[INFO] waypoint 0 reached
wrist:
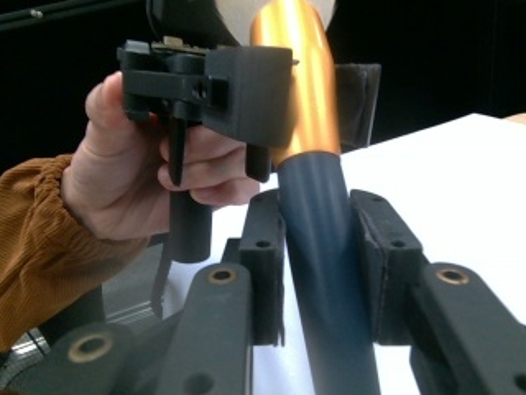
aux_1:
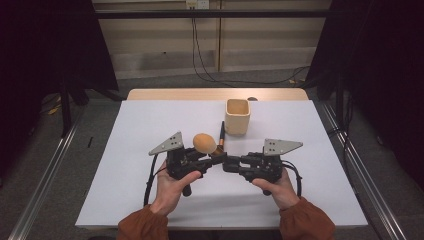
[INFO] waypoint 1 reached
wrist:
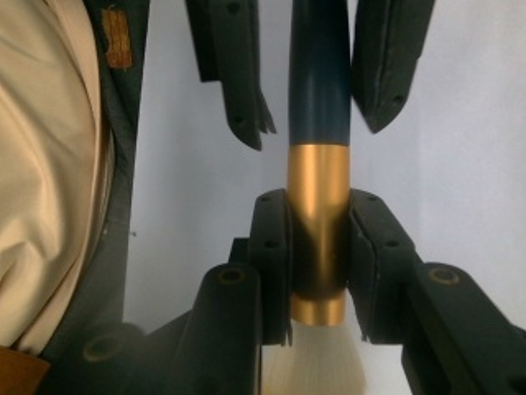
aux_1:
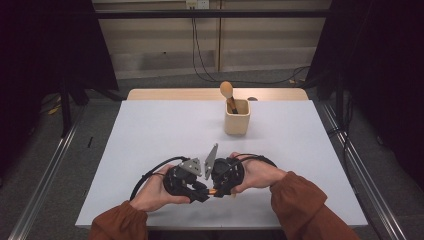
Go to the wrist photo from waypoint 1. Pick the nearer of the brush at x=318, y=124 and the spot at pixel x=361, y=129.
The brush at x=318, y=124 is closer to the camera.
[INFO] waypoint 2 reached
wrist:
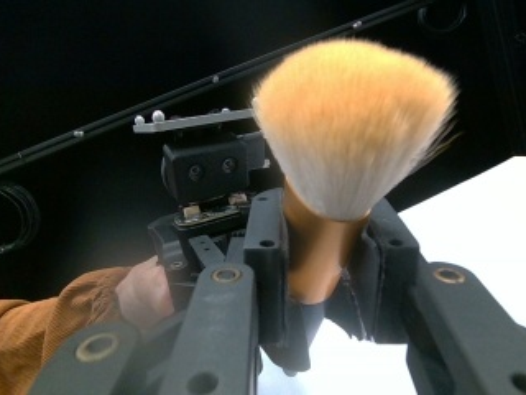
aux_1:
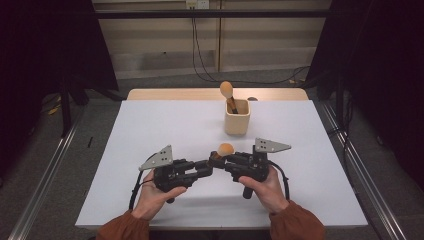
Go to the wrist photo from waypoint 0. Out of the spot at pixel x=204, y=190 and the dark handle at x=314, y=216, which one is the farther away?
The spot at pixel x=204, y=190 sits farther back.
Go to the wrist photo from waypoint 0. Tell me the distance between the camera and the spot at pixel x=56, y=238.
Around 8.7 in.
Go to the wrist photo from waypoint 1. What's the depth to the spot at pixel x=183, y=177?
I'd estimate 6.2 in.
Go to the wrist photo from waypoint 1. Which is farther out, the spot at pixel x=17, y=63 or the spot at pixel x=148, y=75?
The spot at pixel x=17, y=63, it's more distant.
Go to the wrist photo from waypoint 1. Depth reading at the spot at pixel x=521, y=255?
The camera is 5.3 in from the spot at pixel x=521, y=255.
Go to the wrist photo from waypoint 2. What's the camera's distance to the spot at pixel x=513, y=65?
Depth: 47.2 in.
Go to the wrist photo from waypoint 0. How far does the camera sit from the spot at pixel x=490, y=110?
Close to 51.6 in.
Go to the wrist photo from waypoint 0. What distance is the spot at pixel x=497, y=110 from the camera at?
It's about 50.7 in away.
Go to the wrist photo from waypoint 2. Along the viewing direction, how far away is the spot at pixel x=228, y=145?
Around 7.8 in.
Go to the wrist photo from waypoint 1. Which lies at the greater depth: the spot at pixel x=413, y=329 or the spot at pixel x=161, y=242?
Farther: the spot at pixel x=161, y=242
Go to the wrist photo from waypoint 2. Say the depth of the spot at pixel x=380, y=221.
3.4 in.
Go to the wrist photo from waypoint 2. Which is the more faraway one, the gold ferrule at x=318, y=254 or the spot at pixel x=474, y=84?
Looks like the spot at pixel x=474, y=84.
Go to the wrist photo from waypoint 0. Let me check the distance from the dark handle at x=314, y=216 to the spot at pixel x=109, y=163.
Roughly 5.2 in.
